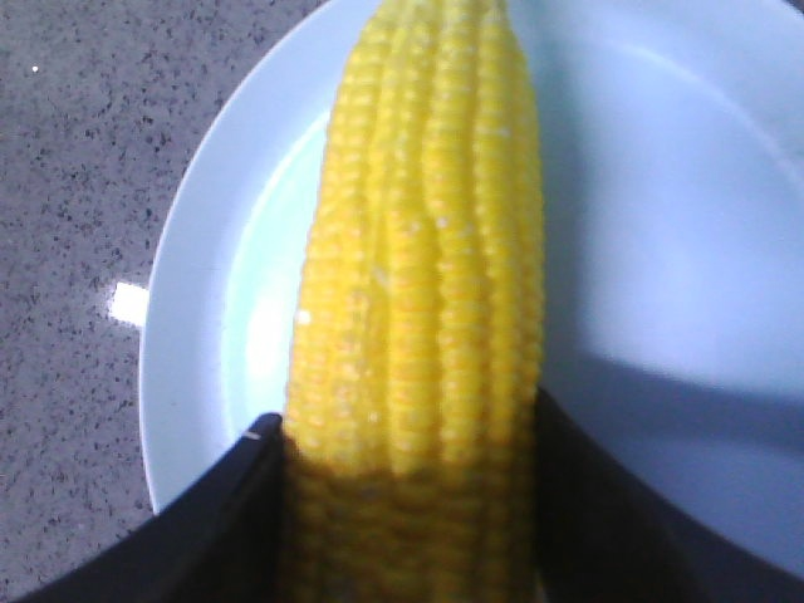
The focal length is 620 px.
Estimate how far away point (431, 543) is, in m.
0.092
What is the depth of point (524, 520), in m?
0.101
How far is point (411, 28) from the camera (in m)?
0.118
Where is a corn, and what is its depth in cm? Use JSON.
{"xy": [417, 329], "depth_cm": 9.8}
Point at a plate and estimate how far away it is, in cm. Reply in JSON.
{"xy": [671, 112], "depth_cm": 12.9}
